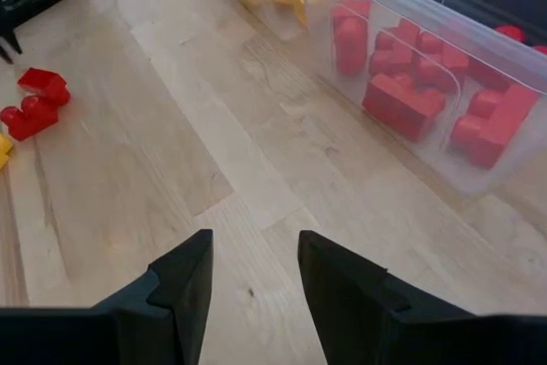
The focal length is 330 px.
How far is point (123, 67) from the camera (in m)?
0.475
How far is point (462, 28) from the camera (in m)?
0.166
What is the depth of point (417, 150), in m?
0.291
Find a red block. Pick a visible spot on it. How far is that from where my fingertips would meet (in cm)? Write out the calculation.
Where the fingertips would meet: at (259, 240), depth ~ 10.9 cm
Red block: at (43, 82), depth ~ 44.5 cm
Forward = object depth - fingertip depth = 44.5 - 10.9 = 33.6 cm
Right of the fingertips ~ -26.4 cm
Down from the fingertips ~ -15.8 cm
Straight-line distance = sqrt(forward**2 + right**2 + down**2) = sqrt(33.6**2 + (-26.4)**2 + (-15.8)**2) = 45.6 cm
